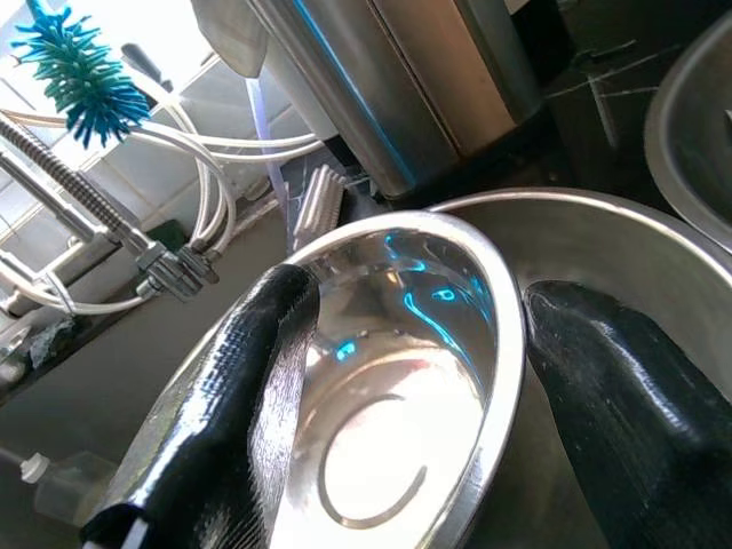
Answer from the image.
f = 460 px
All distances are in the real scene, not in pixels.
The point at [318, 44] and the point at [399, 376] are 16.5 cm apart.
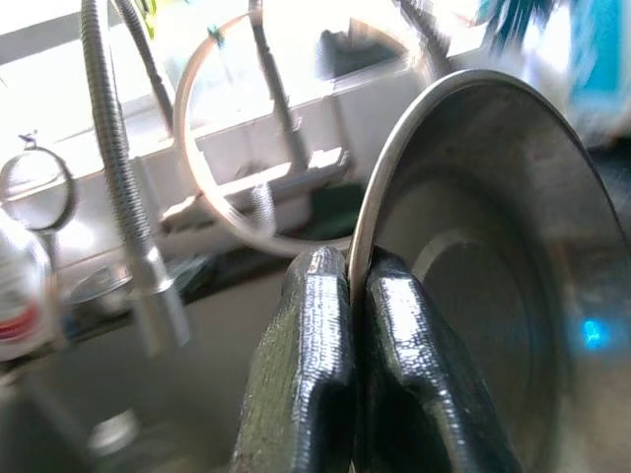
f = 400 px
The point at [429, 332] and the point at [67, 306] are 40.7 cm apart.
